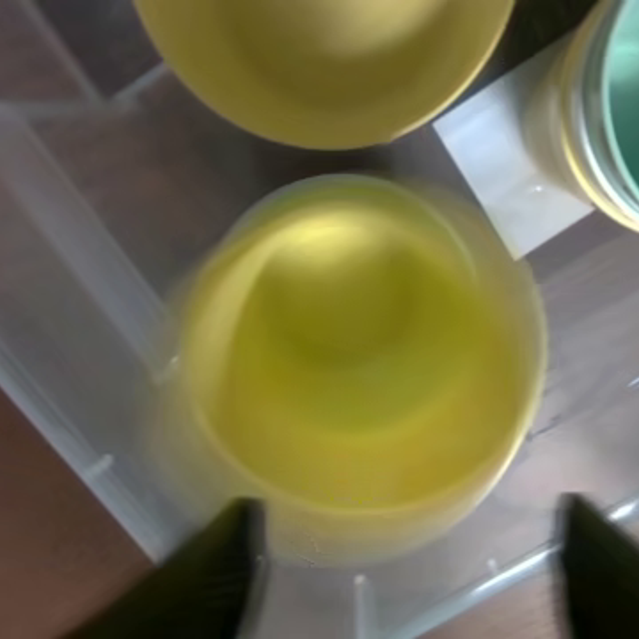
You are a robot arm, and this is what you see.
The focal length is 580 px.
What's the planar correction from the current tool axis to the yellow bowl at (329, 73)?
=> left: 2.5 cm, up: 6.0 cm
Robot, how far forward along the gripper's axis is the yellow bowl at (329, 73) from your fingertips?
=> 16.9 cm
